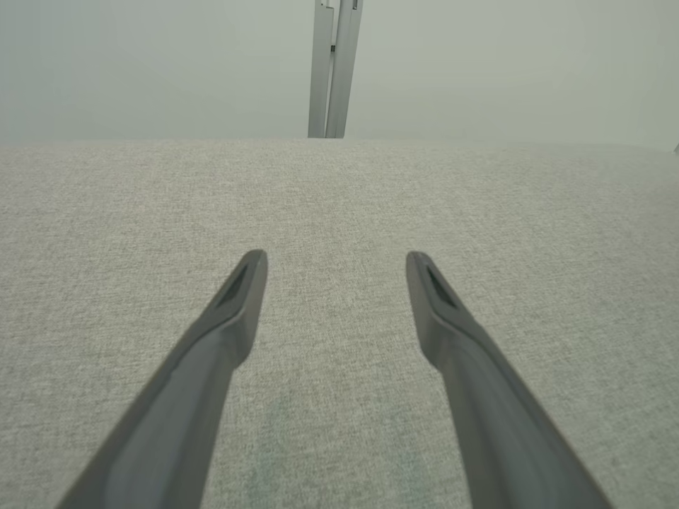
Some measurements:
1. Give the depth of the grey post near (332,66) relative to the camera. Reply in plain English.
0.600 m.
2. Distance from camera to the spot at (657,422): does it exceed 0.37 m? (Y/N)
N
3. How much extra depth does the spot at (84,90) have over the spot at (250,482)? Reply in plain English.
The spot at (84,90) is 0.398 m farther back.
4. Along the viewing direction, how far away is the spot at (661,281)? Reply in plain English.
The depth is 0.239 m.
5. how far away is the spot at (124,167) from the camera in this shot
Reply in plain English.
Roughly 0.274 m.
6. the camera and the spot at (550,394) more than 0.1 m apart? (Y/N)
Y
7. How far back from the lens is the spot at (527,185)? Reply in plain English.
Around 0.323 m.
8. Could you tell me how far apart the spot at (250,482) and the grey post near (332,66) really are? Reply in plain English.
0.635 m
